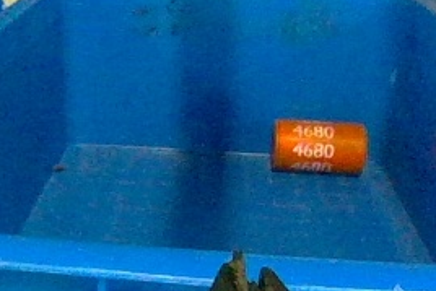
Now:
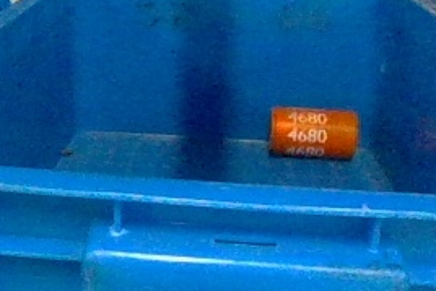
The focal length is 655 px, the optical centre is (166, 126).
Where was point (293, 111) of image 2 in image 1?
[298, 124]
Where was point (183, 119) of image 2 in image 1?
[180, 132]
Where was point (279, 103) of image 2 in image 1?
[282, 114]
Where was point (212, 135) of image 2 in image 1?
[212, 148]
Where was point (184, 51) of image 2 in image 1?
[183, 60]
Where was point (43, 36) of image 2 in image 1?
[30, 48]
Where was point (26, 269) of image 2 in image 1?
out of view
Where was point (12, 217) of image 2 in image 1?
out of view
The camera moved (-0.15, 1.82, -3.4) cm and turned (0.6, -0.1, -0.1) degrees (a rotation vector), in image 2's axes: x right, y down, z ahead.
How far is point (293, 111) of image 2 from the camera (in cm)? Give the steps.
Same point in image 1: (298, 124)
Lens distortion: small
With the camera's turn undone = (298, 124) rotated by (-0.6, 0.1, 0.1) degrees = (299, 131)
Disparity in y = 131 - 111 = 20 px
Pixels from centre = 131 - 126 = 5 px
Depth = (focal length × move down - pixels from centre × move ahead) / disparity = (655 × 1.82 - 5 × (-3.4)) / 20 = (1192.1 - (-17)) / 20 = 1209.1 / 20 = 60.5 cm
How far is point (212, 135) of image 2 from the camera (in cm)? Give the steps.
Same point in image 1: (212, 148)
Lens distortion: small
With the camera's turn undone = (212, 148) rotated by (-0.6, 0.1, 0.1) degrees = (213, 155)
Disparity in y = 155 - 135 = 20 px
Pixels from centre = 155 - 126 = 29 px
Depth = (focal length × move down - pixels from centre × move ahead) / disparity = (655 × 1.82 - 29 × (-3.4)) / 20 = (1192.1 - (-98.6)) / 20 = 1290.7 / 20 = 64.5 cm
